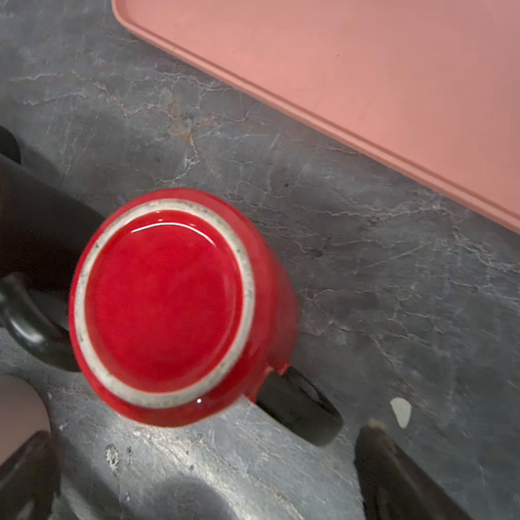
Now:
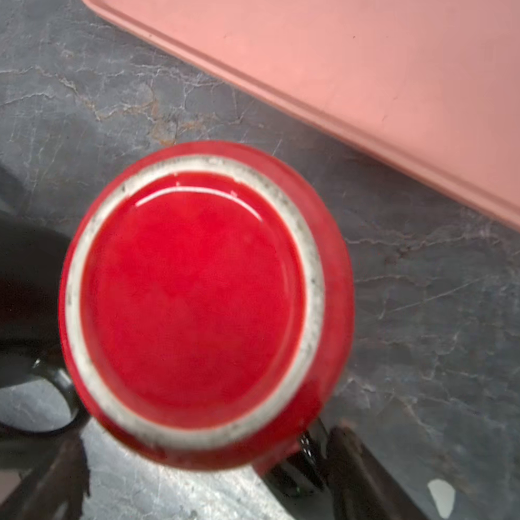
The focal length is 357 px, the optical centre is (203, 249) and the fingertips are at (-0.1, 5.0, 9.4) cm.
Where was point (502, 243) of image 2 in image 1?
[449, 214]
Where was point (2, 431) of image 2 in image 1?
[59, 336]
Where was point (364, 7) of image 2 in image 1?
[345, 33]
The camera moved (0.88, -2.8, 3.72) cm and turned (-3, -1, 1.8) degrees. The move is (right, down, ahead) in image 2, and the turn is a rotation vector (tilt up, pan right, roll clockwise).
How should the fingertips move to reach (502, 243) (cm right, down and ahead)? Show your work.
In image 1: (449, 214)
Lens distortion: small
Corrected for the turn = (449, 214) rotated by (3, 1, -1.8) degrees = (459, 186)
Shift in y = 186 - 243 = -57 px
Pixels from centre = 186 - 249 = -63 px
Depth = (focal length * move down - pixels from centre * move ahead) / shift = (357 * (-2.8) - (-63) * 3.72) / (-57) = (-999.6 - (-234.36)) / (-57) = -765.24 / (-57) = 13.4 cm
Right of the camera = (x - centre x) * depth / focal length = (502 - 203) * 13.4 / 357 = 11.2 cm
Down from the camera = (y - centre y) * depth / focal length = (243 - 249) * 13.4 / 357 = -0.2 cm
From the fingertips = (right, down, depth) - fingertips = (11.2, -0.2, 13.4) - (-0.1, 5.0, 9.4) = (11.3, -5.2, 4.0) cm
Between the fingers? no
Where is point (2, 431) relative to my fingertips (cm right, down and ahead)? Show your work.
In image 1: (59, 336)
Lens distortion: small
Corrected for the turn = (59, 336) rotated by (3, 1, -1.8) degrees = (70, 320)
Shift in y = 320 - 431 = -111 px
Pixels from centre = 320 - 249 = 71 px
Depth = (focal length * move down - pixels from centre * move ahead) / shift = (357 * (-2.8) - 71 * 3.72) / (-111) = (-999.6 - 264.12) / (-111) = -1263.72 / (-111) = 11.4 cm
Right of the camera ~ -6.5 cm
Down from the camera ~ 5.5 cm
From the fingertips = (right, down, depth) - fingertips = (-6.5, 5.5, 11.4) - (-0.1, 5.0, 9.4) = (-6.4, 0.5, 2.0) cm
Between the fingers? no
